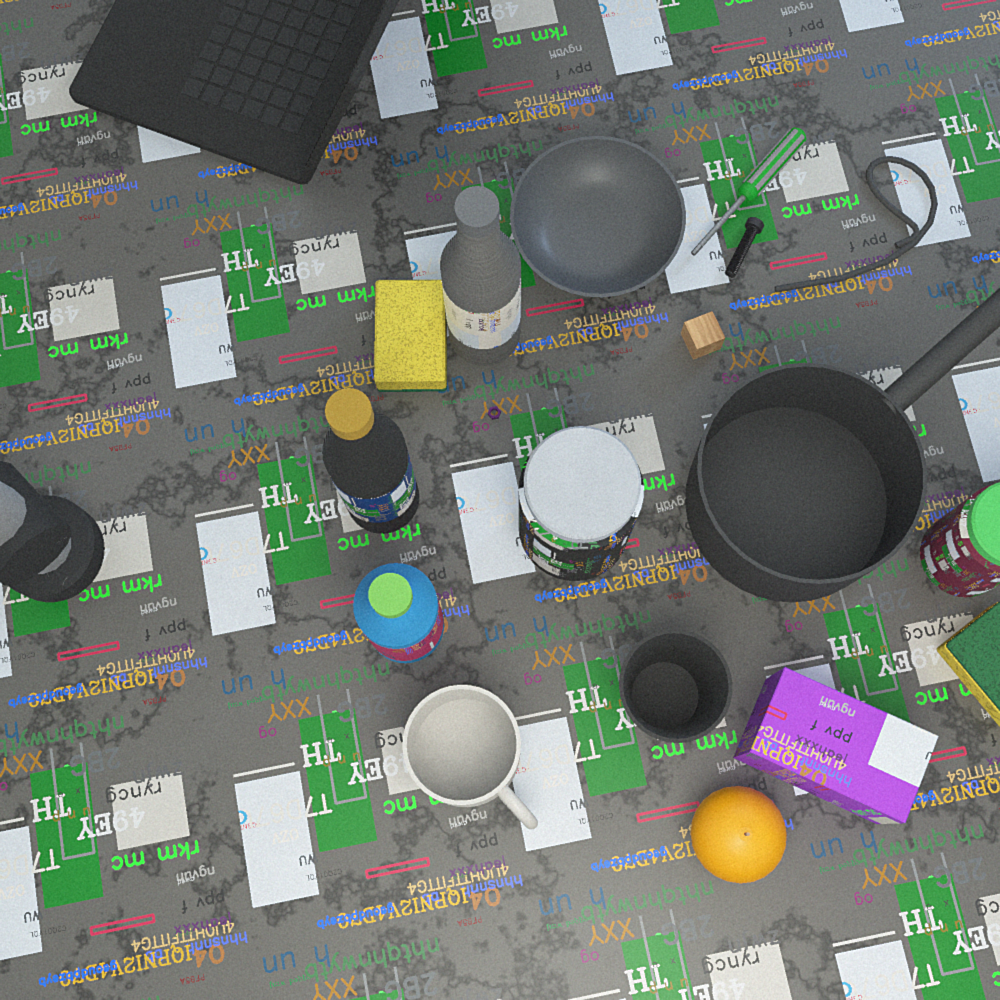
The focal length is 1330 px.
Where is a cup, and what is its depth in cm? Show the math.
Pixel: (675, 686)
Opposite edges: (635, 645), (715, 726)
Span in the image = √((715 - 635)² + (726 - 645)²) = 114 px
Actual span ≈ 8.2 cm
Distance = focal length × actual span / span in the image = 1330 × 8.2 / 114 = 95.7 cm
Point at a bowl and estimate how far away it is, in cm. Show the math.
Pixel: (598, 216)
Opposite edges: (510, 216), (685, 216)
Span in the image = 685 - 510 = 175 px
Actual span ≈ 14.5 cm
Distance = focal length × actual span / span in the image = 1330 × 14.5 / 175 = 110.2 cm
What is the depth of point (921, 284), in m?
1.125
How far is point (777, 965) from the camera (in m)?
0.994
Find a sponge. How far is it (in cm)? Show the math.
Pixel: (410, 336)
Opposite edges: (410, 280), (410, 391)
Span in the image = 391 - 280 = 111 px
Actual span ≈ 9.2 cm
Distance = focal length × actual span / span in the image = 1330 × 9.2 / 111 = 110.2 cm
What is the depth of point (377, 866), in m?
1.015
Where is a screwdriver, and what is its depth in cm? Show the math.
Pixel: (761, 176)
Opposite edges: (692, 254), (802, 130)
Span in the image = √((802 - 692)² + (254 - 130)²) = 166 px
Actual span ≈ 14.8 cm
Distance = focal length × actual span / span in the image = 1330 × 14.8 / 166 = 118.6 cm
